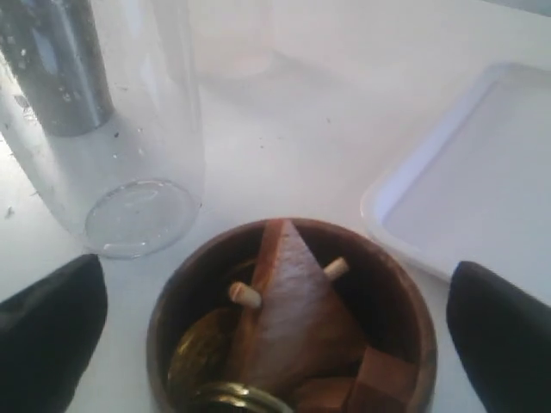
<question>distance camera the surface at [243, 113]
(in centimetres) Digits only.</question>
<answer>30</answer>
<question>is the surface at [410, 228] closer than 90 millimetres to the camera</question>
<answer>no</answer>
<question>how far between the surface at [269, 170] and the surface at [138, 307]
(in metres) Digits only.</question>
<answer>0.11</answer>
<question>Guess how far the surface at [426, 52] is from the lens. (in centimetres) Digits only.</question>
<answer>36</answer>
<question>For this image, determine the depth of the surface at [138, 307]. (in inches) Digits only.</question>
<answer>7</answer>
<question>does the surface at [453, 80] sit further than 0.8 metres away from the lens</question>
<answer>no</answer>
